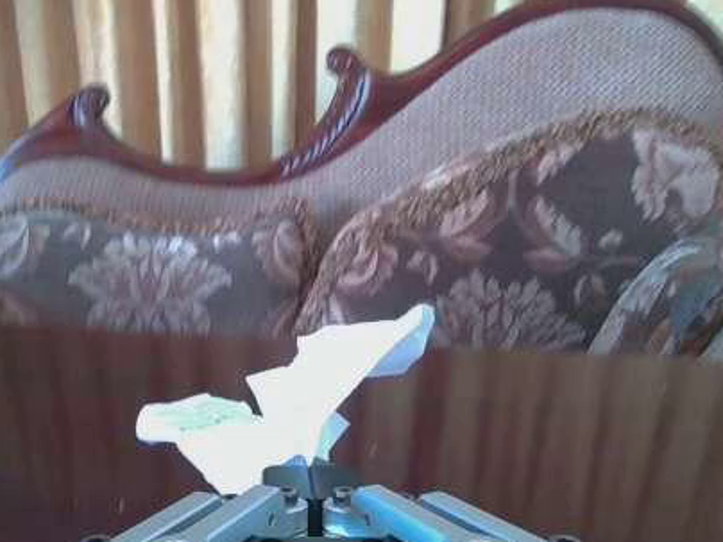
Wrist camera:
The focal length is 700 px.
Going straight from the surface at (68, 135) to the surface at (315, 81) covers 0.8 m.
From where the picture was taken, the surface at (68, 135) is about 1.5 m away.
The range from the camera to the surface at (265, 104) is 2.1 m.
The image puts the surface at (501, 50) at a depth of 1.5 m.
